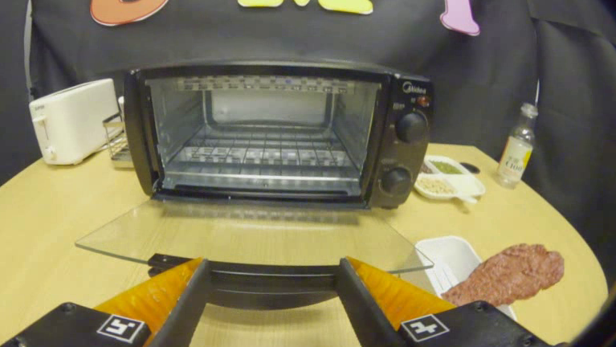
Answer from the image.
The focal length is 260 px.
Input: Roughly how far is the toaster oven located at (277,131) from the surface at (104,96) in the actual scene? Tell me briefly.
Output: Best guess: 40.9 centimeters.
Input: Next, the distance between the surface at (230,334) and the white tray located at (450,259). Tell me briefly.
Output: Roughly 22.2 centimeters in a straight line.
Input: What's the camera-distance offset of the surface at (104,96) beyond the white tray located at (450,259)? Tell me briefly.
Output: I'd say 18.9 centimeters.
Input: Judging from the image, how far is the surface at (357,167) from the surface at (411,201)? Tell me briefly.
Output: Straight line: 12.4 centimeters.
